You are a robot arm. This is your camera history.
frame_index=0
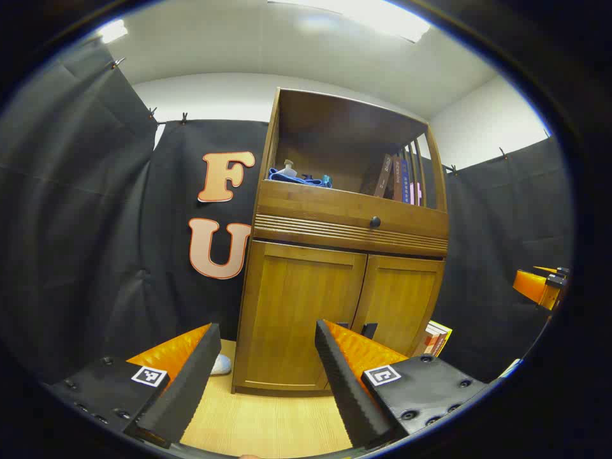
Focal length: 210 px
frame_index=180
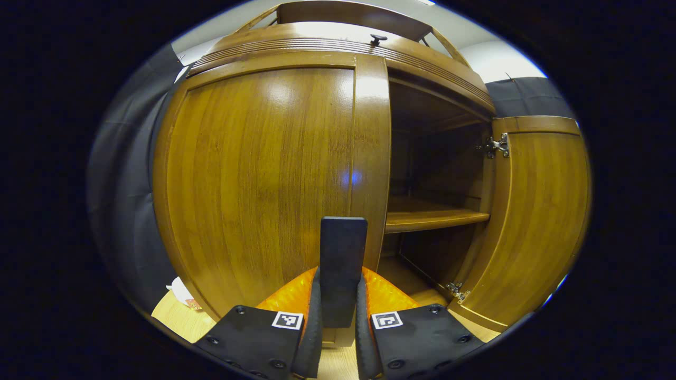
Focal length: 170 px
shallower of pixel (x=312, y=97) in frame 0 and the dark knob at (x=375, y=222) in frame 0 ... The dark knob at (x=375, y=222) in frame 0
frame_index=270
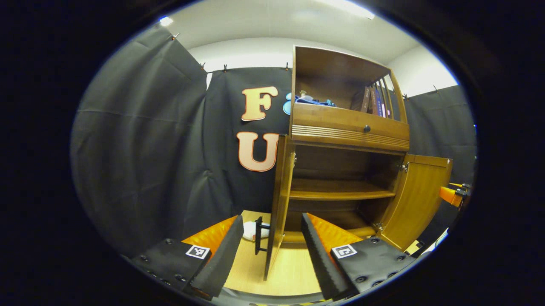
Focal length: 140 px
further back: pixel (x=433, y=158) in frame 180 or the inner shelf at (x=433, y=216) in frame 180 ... Pixel (x=433, y=158) in frame 180
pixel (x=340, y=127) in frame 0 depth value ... 76 cm
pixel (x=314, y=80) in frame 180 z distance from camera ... 13 cm
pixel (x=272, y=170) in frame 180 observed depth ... 15 cm
